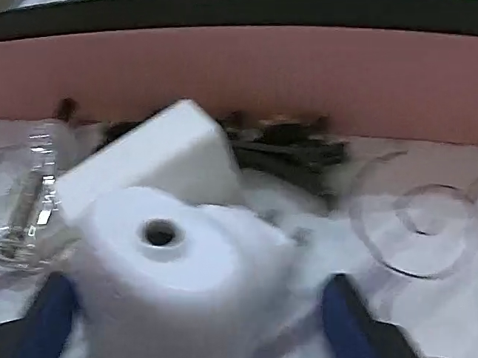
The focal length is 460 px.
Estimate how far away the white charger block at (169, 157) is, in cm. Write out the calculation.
Real size ≈ 5.0 cm
Endpoints: (60, 177), (229, 147)
Apparent size = sqrt((229 - 60)^2 + (177 - 147)^2) = 172 px
Distance from the camera = focal length * real size / apparent size = 460 * 5.0 / 172 = 13.4 cm
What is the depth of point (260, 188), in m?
0.153
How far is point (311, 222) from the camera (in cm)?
14.1
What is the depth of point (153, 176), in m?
0.122
